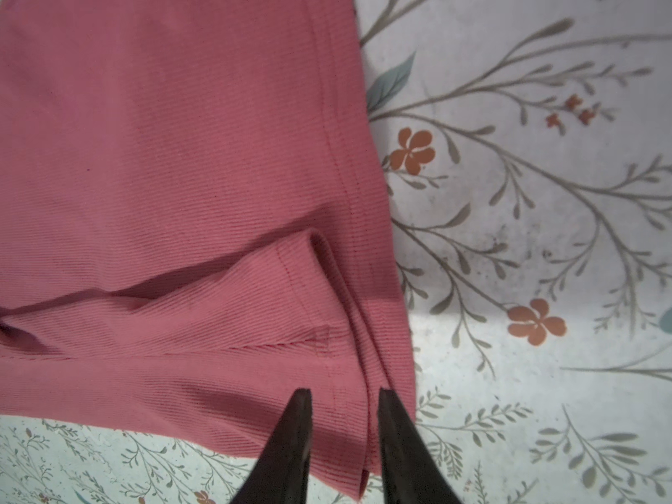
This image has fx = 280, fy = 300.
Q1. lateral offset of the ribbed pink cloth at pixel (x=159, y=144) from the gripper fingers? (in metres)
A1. 0.071 to the left

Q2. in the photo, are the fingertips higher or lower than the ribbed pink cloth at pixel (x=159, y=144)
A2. lower

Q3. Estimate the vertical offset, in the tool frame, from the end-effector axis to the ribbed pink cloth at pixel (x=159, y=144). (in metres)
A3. 0.071 up

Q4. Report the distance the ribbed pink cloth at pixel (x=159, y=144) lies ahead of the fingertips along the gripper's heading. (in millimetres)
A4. 54

